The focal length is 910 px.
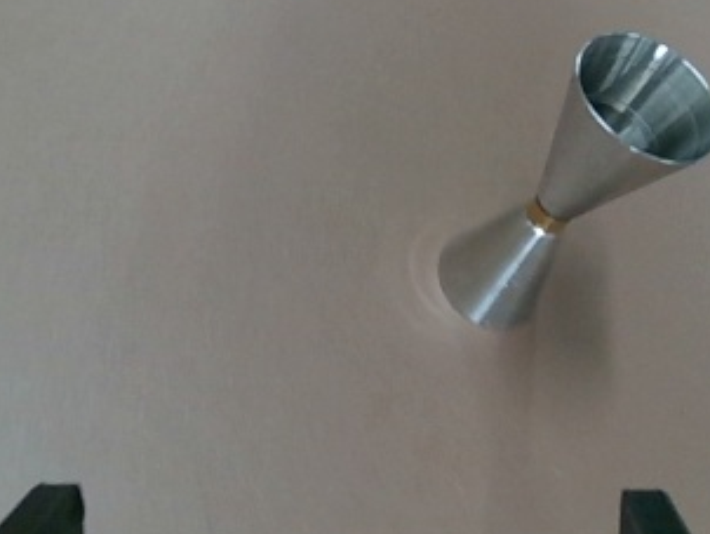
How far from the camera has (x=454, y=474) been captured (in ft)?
1.005

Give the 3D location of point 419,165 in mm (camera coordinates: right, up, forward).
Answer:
(26, 41, 363)

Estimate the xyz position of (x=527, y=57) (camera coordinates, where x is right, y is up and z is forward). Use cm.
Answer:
(8.0, 9.7, 41.2)

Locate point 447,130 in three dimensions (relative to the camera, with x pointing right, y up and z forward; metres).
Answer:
(0.039, 0.057, 0.375)

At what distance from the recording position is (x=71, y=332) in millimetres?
289

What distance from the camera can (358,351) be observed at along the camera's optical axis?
316 mm

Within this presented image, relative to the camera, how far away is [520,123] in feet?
1.281

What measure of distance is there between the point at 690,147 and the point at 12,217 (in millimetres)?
213

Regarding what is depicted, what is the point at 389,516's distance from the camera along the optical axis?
293 millimetres

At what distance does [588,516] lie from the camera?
31.3cm

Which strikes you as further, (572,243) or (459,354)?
(572,243)

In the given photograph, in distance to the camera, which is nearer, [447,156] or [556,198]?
[556,198]

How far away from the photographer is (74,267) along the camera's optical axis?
0.979ft

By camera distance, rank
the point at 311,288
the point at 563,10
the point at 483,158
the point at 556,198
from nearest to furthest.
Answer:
the point at 556,198 → the point at 311,288 → the point at 483,158 → the point at 563,10

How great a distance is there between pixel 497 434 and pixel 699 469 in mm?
81

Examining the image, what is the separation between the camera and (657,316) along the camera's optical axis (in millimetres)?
363

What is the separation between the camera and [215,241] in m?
0.318

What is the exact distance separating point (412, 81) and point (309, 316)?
12.2cm

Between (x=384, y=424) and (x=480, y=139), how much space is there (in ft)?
0.441

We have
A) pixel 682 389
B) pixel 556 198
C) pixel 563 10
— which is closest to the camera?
pixel 556 198

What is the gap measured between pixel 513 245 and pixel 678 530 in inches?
7.63

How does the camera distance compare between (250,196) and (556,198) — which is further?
(250,196)

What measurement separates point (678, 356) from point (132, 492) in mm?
210
